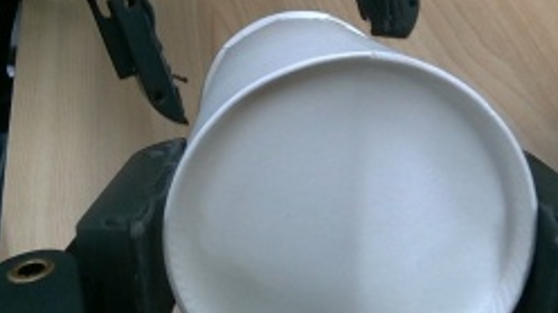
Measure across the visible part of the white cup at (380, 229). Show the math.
Real size ≈ 5.6 cm
Edge pixels: (181, 163), (525, 278)
Size in pixels = √((525 − 181)² + (278 − 163)²) = 363 px
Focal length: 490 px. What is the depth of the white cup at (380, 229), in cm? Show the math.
Depth = focal length × real size / size in pixels = 490 × 5.6 / 363 = 7.6 cm
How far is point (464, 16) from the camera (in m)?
0.257
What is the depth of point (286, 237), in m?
0.075
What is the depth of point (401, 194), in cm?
7.4
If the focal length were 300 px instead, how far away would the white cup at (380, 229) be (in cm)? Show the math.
Depth = focal length × real size / size in pixels = 300 × 5.6 / 363 = 4.6 cm
